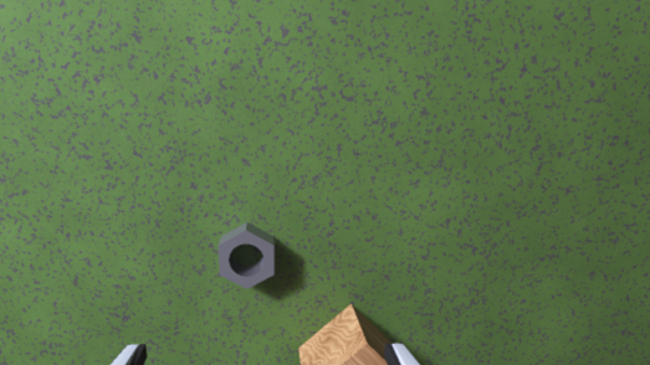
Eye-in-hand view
Query: To get my fingers lined up with the nut at (242, 271), which way and how far do I move sideways in m? Answer in JSON. Positive means left.
Result: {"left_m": 0.012}
Query: Shift needed to aim at the point at (14, 57), excluding any forward motion in m? Answer in JSON. Positive means left and down.
Result: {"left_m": 0.108, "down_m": -0.080}
Query: How far does the TCP still need to travel forward to reach the level of the nut at (242, 271) in m? Answer in JSON.
Result: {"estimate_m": 0.087}
Query: Identify whether the end effector should move up or down in the wrist image to point at the point at (155, 52). Answer in JSON.
Result: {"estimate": "up"}
Query: Relative to my gripper, is the point at (155, 52) on the left or the right? Answer in JSON.
Result: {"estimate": "left"}
